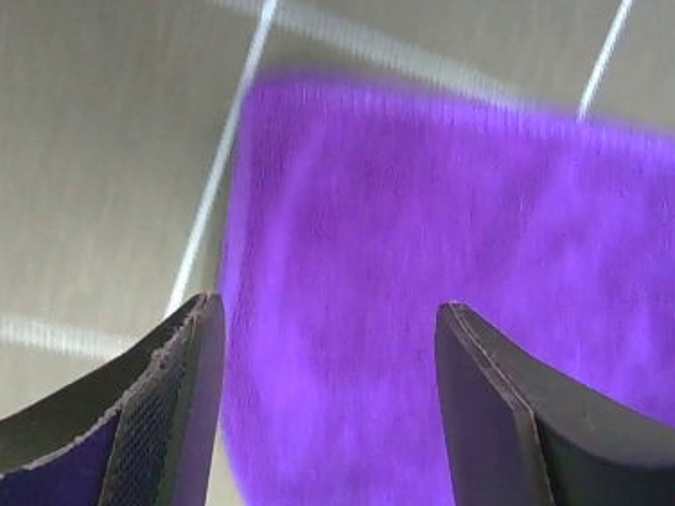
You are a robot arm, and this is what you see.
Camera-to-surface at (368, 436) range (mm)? 243 mm
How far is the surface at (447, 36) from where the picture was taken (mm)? 204 mm
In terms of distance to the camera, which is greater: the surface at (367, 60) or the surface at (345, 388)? The surface at (345, 388)
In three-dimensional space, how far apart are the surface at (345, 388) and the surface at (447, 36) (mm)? 116 mm
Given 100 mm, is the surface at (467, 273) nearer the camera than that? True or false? False
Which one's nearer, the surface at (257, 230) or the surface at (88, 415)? The surface at (88, 415)
